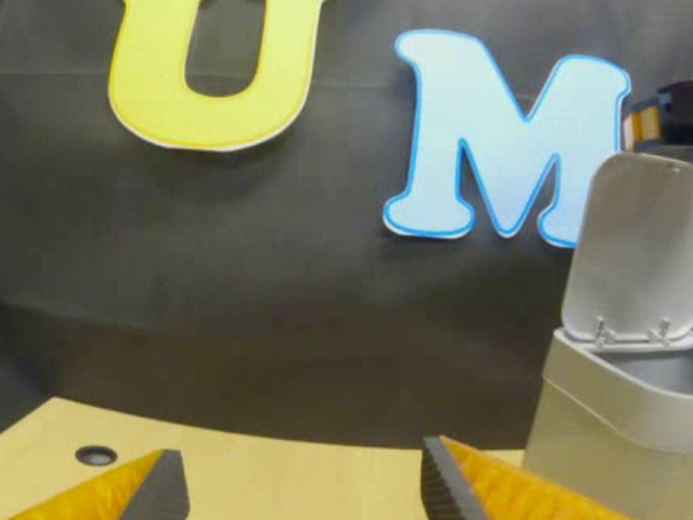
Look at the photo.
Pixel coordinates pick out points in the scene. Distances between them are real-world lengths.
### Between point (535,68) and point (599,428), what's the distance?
Roughly 25.2 in.

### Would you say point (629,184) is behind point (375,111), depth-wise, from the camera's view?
No.

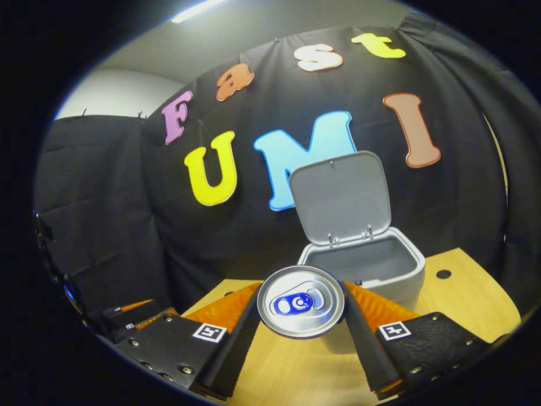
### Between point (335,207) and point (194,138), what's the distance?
Roughly 28.6 in.

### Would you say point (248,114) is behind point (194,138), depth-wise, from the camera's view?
No.

